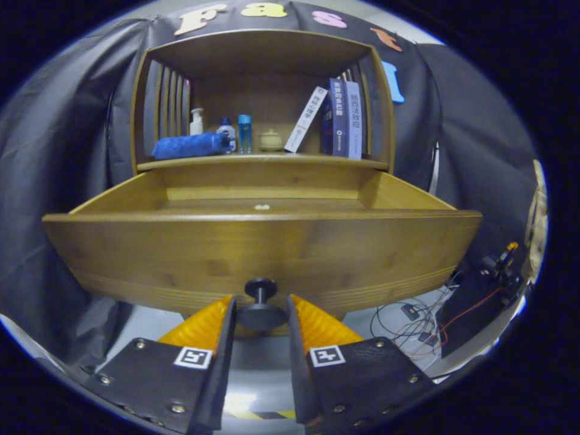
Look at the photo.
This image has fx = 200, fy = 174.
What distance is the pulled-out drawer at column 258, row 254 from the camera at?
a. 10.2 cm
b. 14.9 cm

b.

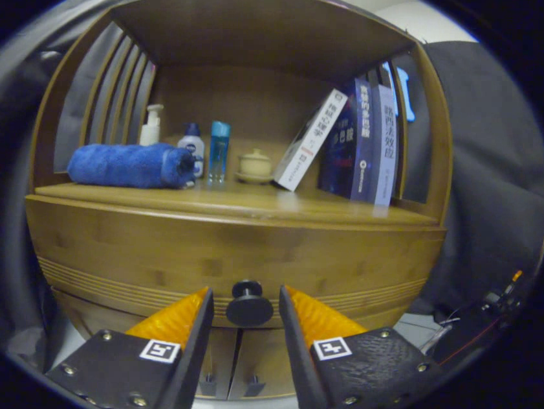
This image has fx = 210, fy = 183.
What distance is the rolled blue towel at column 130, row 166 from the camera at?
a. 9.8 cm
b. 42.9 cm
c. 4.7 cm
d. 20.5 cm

d.

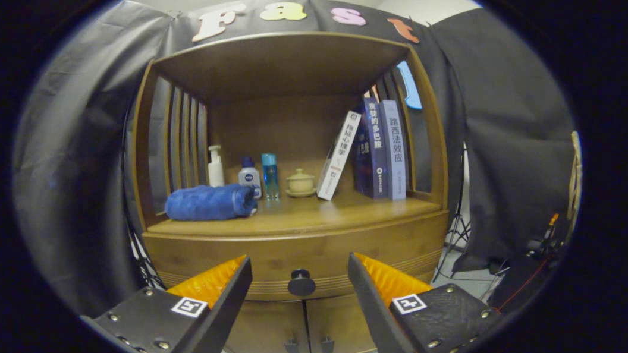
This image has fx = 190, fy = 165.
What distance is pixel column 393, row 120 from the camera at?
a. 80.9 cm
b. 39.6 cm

b.

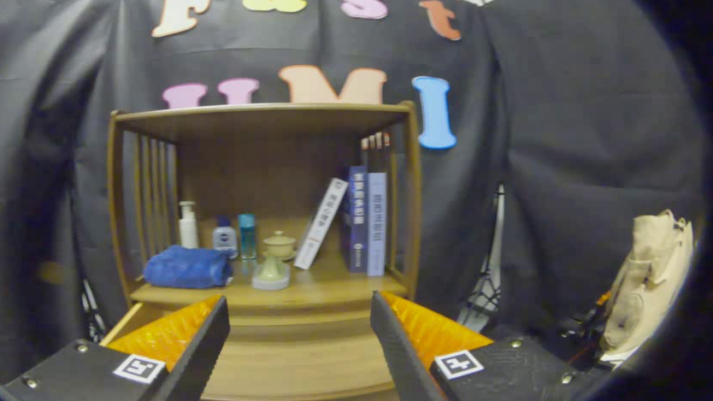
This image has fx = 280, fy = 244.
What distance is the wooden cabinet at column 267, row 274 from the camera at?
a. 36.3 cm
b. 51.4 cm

b.

